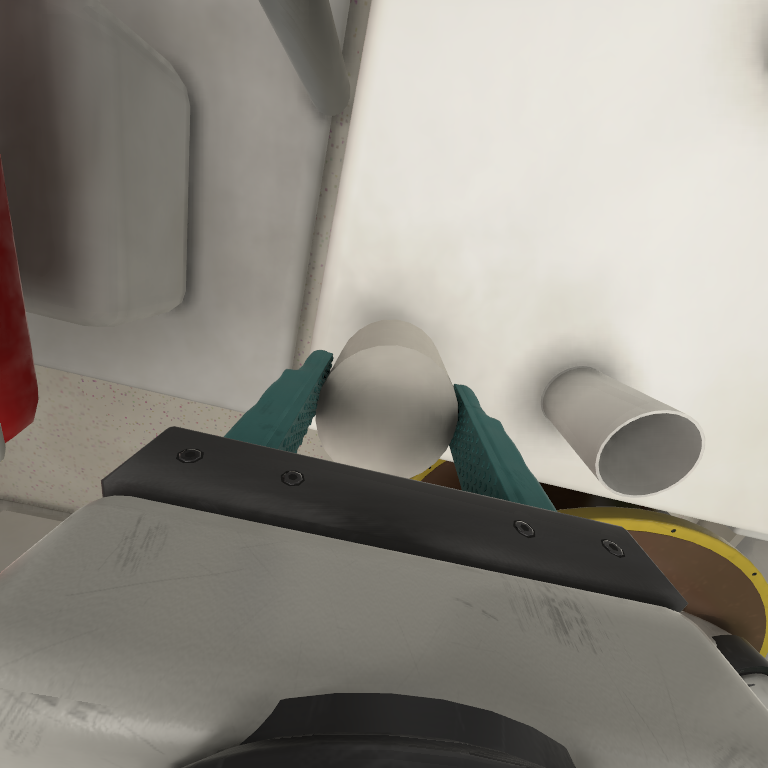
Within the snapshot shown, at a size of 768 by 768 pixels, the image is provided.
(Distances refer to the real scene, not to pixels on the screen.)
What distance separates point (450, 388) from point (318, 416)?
0.065 m

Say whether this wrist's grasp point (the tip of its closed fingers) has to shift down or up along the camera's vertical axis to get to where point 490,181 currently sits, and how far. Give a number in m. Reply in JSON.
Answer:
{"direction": "up", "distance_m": 0.145}

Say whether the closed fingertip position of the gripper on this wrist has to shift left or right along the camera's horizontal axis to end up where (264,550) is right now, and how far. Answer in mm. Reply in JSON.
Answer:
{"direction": "left", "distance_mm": 21}

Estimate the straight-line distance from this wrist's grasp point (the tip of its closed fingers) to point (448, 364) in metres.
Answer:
0.110

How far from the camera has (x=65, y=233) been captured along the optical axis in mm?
678

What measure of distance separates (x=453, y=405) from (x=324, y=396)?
0.200ft

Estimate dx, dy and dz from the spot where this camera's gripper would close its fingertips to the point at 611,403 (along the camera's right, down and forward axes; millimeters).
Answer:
(149, 11, 31)

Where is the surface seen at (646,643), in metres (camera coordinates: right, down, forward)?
(0.042, 0.041, 0.052)

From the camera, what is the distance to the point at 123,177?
70.4cm

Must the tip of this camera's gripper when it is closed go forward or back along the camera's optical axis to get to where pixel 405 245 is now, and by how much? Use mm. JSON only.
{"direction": "forward", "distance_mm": 61}

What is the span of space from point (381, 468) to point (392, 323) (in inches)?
3.24

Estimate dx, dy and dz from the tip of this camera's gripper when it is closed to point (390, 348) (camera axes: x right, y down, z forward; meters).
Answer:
(0.000, -0.018, -0.041)

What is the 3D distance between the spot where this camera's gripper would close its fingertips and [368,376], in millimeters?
42

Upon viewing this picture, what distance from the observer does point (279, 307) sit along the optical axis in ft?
3.540

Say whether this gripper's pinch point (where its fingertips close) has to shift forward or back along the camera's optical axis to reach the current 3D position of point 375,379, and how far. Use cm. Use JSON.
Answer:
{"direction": "back", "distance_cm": 4.0}

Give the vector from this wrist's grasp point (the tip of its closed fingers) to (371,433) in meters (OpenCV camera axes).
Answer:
(-0.009, 0.022, -0.029)

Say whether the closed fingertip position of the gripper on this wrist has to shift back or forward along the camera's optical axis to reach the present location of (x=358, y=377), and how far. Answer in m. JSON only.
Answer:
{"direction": "back", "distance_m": 0.040}

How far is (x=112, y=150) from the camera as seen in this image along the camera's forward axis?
2.194 feet

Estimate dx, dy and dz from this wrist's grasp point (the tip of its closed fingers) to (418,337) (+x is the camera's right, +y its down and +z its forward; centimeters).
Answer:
(1.5, -2.7, -1.2)

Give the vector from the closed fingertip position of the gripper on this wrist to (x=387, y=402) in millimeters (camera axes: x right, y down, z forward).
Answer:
(-1, 7, -36)
